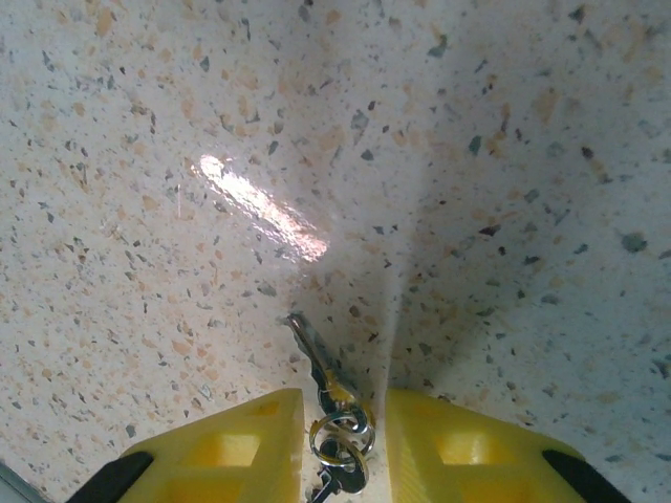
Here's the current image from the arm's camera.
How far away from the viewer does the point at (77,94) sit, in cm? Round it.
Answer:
It's roughly 9 centimetres from the lens.
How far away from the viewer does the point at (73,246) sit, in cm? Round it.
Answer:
It's roughly 11 centimetres from the lens.
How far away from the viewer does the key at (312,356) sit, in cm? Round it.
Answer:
It's roughly 9 centimetres from the lens.
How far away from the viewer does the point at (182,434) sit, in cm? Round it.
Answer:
It's roughly 7 centimetres from the lens.
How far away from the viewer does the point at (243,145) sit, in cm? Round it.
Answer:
It's roughly 8 centimetres from the lens.
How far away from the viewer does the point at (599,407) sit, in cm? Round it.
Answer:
It's roughly 8 centimetres from the lens.
